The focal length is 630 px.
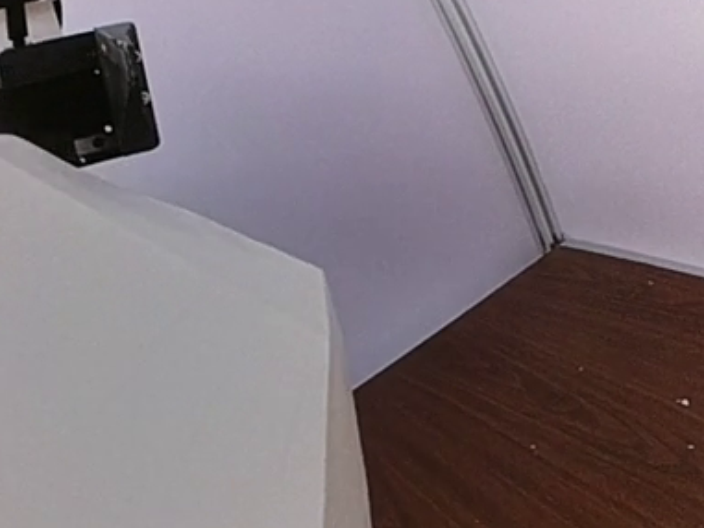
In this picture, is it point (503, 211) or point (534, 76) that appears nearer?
point (534, 76)

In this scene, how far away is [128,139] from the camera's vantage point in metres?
0.274

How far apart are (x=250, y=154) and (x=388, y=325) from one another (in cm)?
28.6

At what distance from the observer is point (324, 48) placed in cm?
74.6

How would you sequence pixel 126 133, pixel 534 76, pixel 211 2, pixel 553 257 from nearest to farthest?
1. pixel 126 133
2. pixel 211 2
3. pixel 534 76
4. pixel 553 257

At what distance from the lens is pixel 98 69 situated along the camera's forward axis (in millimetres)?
280

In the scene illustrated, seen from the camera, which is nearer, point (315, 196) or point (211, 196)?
point (211, 196)

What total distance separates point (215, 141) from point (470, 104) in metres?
0.356

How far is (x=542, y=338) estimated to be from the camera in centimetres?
67.4

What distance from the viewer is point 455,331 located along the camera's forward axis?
2.548 ft

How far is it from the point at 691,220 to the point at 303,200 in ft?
1.506

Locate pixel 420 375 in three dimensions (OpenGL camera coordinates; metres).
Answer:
(0.080, -0.129, -0.721)

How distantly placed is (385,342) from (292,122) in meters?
0.307

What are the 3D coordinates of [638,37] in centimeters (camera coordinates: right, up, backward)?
(29.9, 23.9, -58.2)

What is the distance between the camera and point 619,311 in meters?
0.650

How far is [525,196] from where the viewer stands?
2.911 ft

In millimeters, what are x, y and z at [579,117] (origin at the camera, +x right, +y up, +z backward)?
(280, 184, -730)

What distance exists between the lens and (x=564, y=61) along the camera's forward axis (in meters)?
0.699

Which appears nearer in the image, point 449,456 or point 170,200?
point 449,456

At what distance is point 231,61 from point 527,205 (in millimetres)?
463

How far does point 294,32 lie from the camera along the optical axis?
0.728m

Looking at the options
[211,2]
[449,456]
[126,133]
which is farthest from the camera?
[211,2]

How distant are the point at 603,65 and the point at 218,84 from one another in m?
0.437
